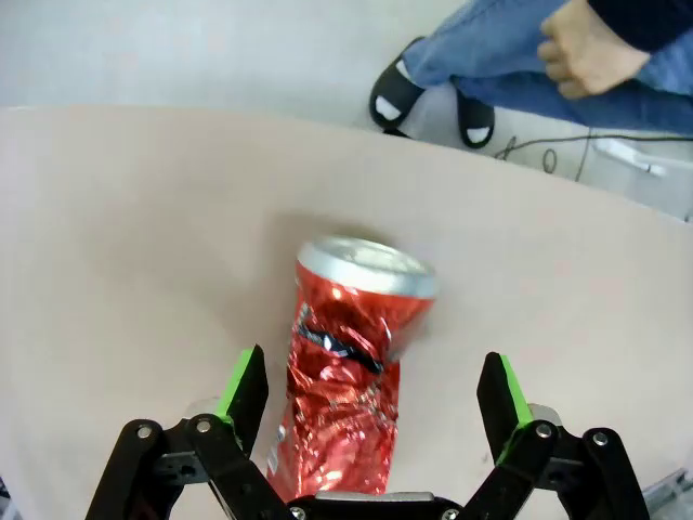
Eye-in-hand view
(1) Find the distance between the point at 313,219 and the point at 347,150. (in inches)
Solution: 1.2
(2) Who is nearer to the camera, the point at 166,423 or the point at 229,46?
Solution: point at 166,423
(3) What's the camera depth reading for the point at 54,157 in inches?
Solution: 5.0
